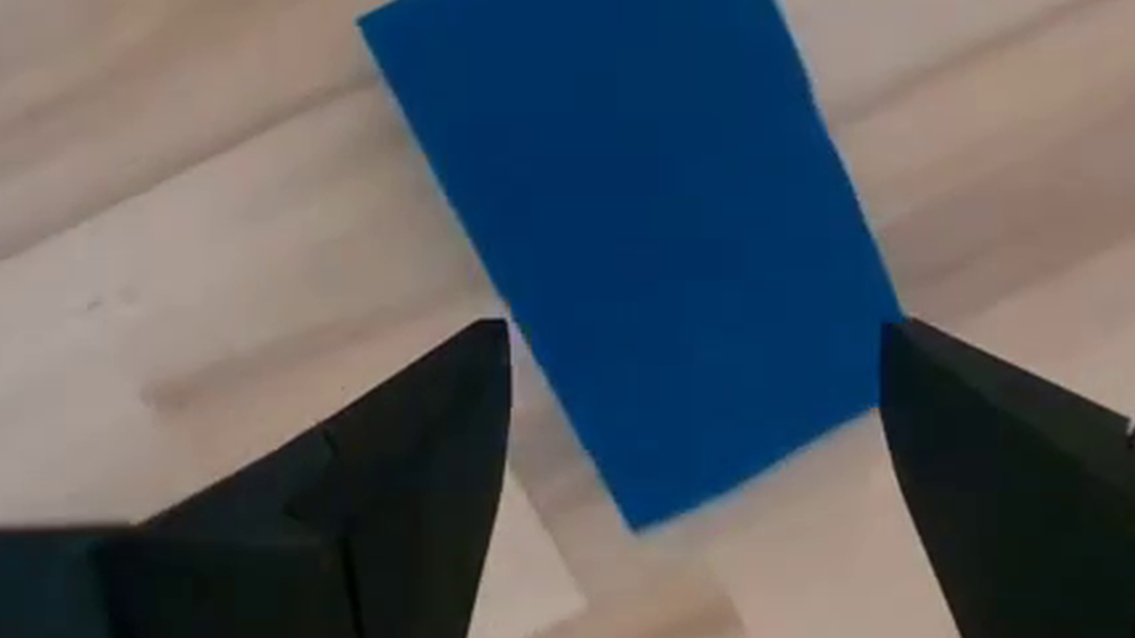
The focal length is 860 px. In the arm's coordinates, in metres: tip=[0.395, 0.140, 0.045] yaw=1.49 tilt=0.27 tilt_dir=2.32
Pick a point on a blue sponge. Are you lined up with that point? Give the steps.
Blue sponge: at (596, 72)
Going straight down, the gripper lands at: (638, 289)
Gap right in the picture ~ -0.007 m
Gap up in the picture ~ 0.038 m
Picture right, in the arm's axes = (cos(yaw), sin(yaw)) = (cos(1.49), sin(1.49)) = (0.081, 0.997)
Picture up, in the arm's axes = (-sin(yaw), cos(yaw)) = (-0.997, 0.081)
Move = gap right * picture right + gap up * picture up = -0.007 * (0.081, 0.997) + 0.038 * (-0.997, 0.081) = (-0.038, -0.004) m
Goal = tip + move = (0.395, 0.140) + (-0.038, -0.004) = (0.357, 0.136) m
Length of the move = sqrt((-0.038)**2 + (-0.004)**2) = 0.038 m
Lined up (within 0.02 m)? 0.038 >= 0.02, so no
